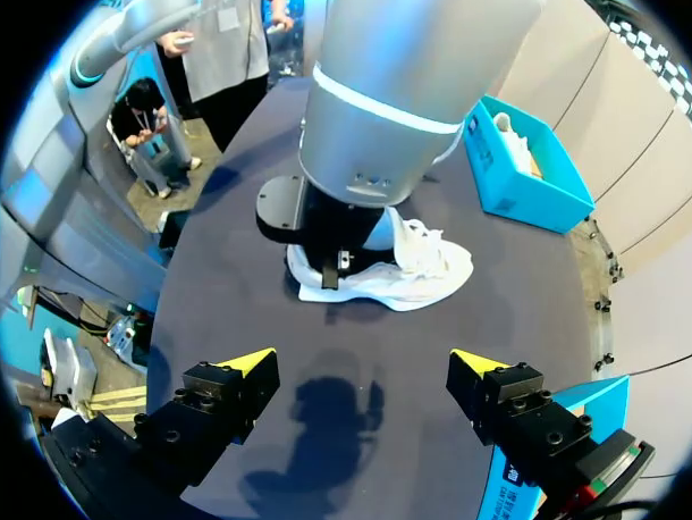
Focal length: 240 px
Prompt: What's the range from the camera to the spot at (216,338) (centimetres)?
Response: Looks like 33.9 cm.

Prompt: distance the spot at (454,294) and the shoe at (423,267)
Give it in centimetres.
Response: The distance is about 12.3 cm.

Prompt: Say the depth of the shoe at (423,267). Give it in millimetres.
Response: About 307 mm from the camera.

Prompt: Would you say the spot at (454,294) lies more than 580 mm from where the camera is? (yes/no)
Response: No.

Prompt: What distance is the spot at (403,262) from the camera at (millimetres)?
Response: Approximately 284 mm.

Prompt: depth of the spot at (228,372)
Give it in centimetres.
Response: I'd estimate 7.8 cm.

